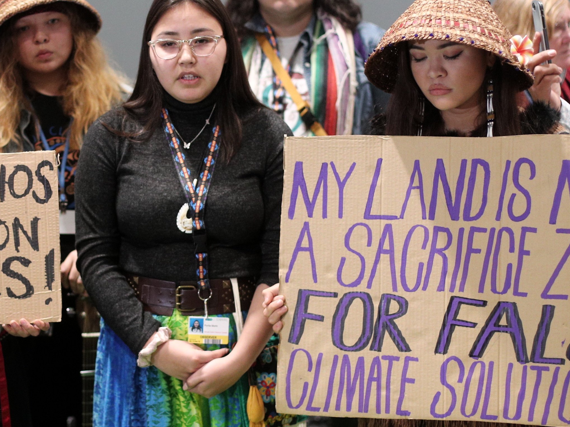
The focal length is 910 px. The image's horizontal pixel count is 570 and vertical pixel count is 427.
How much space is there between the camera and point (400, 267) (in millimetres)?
2098

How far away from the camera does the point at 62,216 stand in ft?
9.24

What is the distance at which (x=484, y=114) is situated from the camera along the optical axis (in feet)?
7.11

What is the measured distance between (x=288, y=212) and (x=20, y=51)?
4.38ft

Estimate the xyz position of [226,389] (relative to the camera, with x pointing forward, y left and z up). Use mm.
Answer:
(2266, 146, -440)

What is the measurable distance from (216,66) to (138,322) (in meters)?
0.66

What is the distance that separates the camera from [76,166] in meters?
2.54

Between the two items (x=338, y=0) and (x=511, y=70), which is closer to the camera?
(x=511, y=70)

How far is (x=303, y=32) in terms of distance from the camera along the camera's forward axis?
11.3ft

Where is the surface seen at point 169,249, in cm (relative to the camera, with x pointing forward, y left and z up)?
(227, 29, -9)

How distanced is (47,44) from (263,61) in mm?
829

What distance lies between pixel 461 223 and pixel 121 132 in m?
0.87

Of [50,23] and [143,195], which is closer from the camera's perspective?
[143,195]

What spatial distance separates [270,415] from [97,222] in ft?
2.16

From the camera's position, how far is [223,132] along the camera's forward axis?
7.60 feet

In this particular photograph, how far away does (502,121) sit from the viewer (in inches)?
83.3

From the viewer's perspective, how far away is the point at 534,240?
2081mm

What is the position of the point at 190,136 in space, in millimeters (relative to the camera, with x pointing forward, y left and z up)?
(2339, 241, 197)

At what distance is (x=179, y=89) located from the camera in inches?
89.5

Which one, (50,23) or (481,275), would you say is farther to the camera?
(50,23)

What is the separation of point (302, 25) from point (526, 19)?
0.79m
